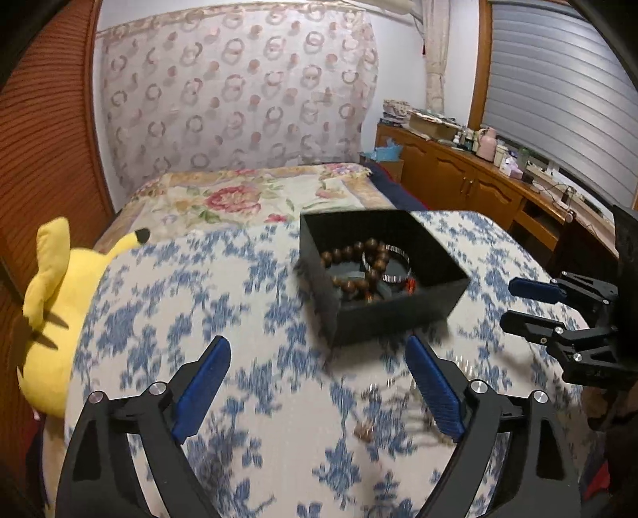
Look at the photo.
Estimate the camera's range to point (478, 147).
1306 millimeters

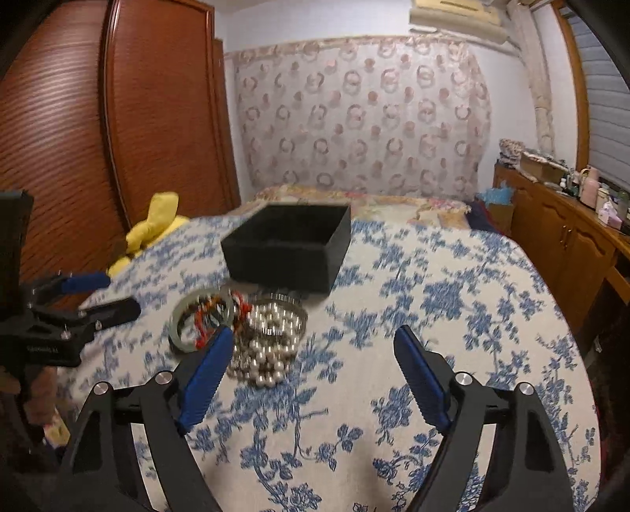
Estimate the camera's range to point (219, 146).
1246 millimeters

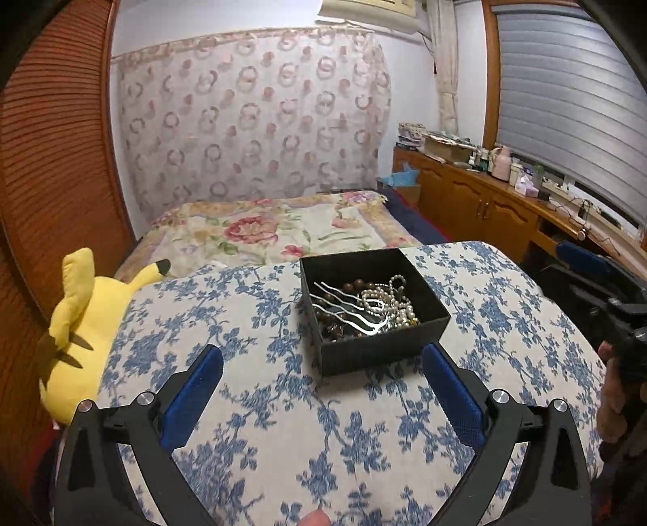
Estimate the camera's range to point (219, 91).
1414 millimeters

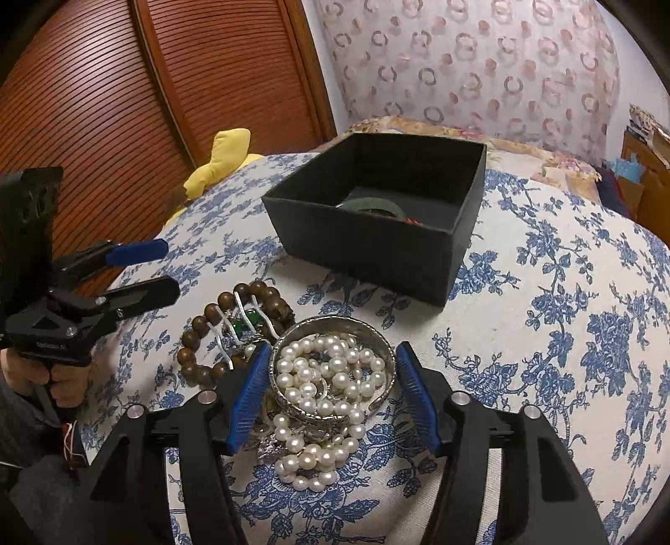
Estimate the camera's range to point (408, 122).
1151 millimeters

